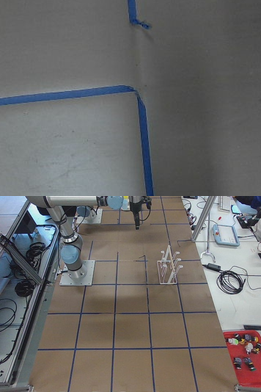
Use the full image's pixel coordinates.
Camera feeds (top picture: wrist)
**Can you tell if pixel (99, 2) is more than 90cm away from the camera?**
No.

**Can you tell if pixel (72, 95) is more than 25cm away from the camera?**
Yes.

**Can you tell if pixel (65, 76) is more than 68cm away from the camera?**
No.

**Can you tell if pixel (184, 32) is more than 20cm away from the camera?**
Yes.

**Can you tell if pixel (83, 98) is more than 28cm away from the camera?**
Yes.

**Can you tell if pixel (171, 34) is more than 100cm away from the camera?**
No.

